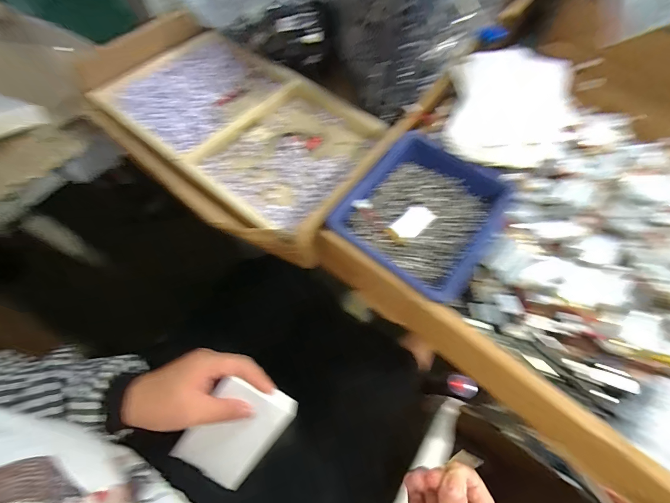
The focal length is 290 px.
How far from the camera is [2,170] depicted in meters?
0.338

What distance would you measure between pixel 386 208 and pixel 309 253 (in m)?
0.088

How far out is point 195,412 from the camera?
258 millimetres

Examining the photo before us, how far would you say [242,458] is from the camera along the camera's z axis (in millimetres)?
293

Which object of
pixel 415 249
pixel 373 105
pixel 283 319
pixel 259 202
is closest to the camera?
pixel 415 249

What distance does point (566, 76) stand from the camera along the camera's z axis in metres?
0.346

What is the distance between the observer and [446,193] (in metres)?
0.294

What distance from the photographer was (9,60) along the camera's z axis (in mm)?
454

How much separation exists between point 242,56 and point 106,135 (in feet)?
0.669

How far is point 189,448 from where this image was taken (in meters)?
0.293

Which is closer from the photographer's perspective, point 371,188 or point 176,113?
point 371,188

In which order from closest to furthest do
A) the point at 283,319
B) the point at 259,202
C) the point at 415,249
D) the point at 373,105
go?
the point at 415,249, the point at 259,202, the point at 373,105, the point at 283,319

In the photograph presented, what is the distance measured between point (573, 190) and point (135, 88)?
0.512 metres

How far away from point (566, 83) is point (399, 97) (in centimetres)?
19.5

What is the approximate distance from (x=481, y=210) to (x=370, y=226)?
10.9 centimetres

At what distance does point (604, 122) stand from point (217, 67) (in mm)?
487

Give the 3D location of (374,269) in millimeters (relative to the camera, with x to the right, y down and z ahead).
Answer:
(33, 15, 245)

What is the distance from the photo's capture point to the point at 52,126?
36.8 centimetres

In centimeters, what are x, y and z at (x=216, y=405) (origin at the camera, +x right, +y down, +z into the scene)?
(-10.8, 13.9, 26.7)

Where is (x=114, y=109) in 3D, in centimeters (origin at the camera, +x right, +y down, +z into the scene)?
(-26.0, -16.8, 34.8)

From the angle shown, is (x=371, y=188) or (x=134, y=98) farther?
(x=134, y=98)

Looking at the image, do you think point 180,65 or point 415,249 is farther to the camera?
point 180,65

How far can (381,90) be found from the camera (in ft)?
1.110
